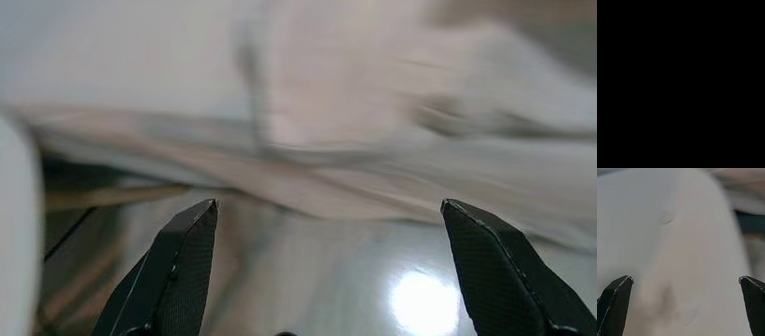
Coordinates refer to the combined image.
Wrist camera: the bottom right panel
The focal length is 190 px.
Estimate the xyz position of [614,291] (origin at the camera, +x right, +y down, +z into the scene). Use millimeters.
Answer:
(-31, 18, 83)

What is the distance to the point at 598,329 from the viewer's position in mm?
66

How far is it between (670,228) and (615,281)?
155 mm

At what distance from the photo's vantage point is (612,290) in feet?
0.28

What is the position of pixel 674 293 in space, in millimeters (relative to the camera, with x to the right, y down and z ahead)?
(-7, 47, 205)

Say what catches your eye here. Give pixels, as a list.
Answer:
- chair seat (619, 232)

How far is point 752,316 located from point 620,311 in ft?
0.22

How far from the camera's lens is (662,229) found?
24.4 cm

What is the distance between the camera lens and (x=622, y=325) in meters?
0.09

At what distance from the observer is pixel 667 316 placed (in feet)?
0.63

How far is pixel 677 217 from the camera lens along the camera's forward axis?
24.9 centimetres

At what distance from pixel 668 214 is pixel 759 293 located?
186mm

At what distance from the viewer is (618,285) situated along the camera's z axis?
90 millimetres

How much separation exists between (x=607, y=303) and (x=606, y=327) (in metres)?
0.01

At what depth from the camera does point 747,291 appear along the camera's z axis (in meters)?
0.10
